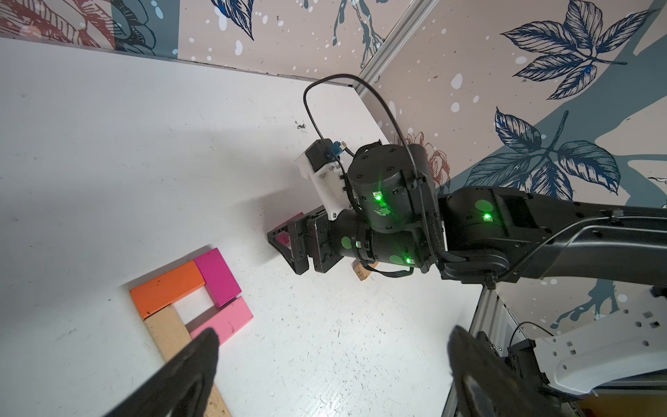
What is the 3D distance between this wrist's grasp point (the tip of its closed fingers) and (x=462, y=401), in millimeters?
51

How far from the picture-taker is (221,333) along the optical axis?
0.822 ft

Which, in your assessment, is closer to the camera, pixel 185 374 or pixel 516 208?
pixel 185 374

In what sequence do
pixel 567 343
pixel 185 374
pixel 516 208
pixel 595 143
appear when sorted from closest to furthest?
1. pixel 185 374
2. pixel 516 208
3. pixel 567 343
4. pixel 595 143

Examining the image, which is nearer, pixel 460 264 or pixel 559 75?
pixel 460 264

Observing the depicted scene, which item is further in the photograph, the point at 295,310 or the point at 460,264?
the point at 295,310

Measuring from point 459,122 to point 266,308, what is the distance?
653mm

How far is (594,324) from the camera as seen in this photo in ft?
1.07

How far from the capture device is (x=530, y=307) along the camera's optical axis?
2.136 feet

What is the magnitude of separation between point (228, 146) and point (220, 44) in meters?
0.23

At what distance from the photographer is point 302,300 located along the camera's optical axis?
337mm

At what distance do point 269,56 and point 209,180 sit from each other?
36.0 cm

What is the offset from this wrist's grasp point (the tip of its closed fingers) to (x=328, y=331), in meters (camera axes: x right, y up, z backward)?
(-0.005, -0.122, -0.244)

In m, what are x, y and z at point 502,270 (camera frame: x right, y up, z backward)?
(0.143, -0.053, -0.196)

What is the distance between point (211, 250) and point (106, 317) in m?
0.11

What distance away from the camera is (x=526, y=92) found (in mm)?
539

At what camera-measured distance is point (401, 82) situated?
74.3 centimetres

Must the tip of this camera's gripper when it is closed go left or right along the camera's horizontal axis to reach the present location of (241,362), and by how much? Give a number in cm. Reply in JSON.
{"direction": "left", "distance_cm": 10.1}

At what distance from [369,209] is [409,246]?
0.06 meters

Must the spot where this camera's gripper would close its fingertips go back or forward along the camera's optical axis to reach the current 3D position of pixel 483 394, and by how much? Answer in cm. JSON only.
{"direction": "back", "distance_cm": 1.9}

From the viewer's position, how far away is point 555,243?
0.19 m

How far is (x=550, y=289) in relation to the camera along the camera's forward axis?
1.994ft

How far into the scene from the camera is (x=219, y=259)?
284 millimetres

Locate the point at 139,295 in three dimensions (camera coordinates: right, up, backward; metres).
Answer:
(-0.187, -0.083, -0.227)

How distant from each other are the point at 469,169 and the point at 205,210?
665 millimetres

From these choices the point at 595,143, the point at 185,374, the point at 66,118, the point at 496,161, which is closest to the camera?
the point at 185,374

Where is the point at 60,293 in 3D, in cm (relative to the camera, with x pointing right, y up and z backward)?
(-24.2, -7.5, -20.8)
